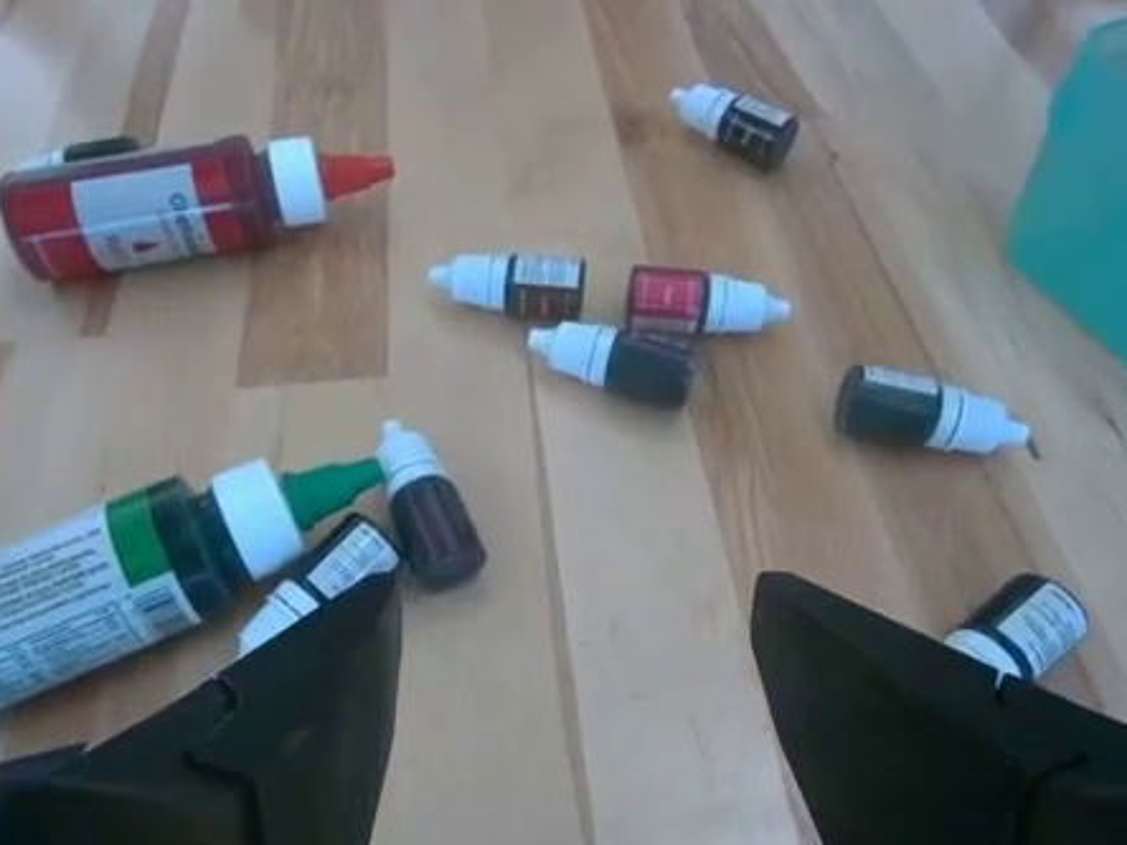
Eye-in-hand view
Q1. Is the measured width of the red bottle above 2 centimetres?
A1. Yes

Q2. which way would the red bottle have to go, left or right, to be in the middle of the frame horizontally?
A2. right

